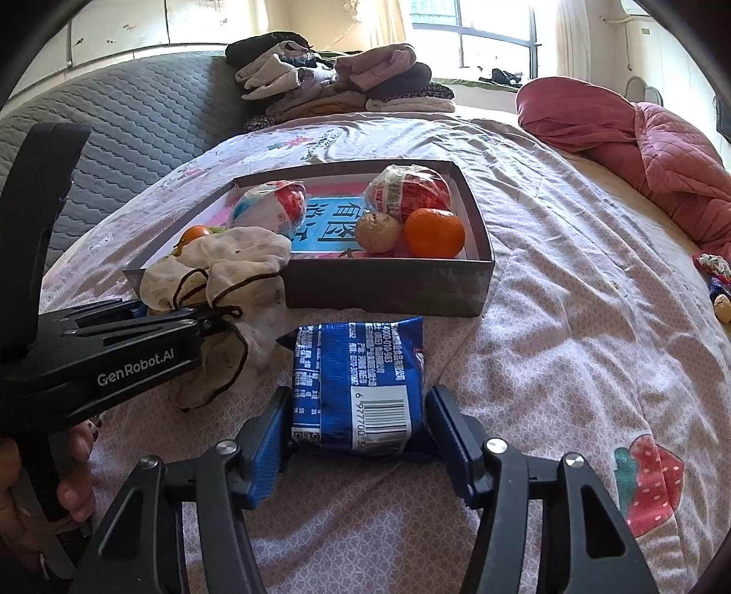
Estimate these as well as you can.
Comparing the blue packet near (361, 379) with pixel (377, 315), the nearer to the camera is the blue packet near (361, 379).
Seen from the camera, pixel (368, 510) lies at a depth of 4 inches.
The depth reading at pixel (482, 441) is 3 inches.
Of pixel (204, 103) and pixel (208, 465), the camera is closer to pixel (208, 465).
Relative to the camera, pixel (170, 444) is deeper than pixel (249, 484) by 2 inches.
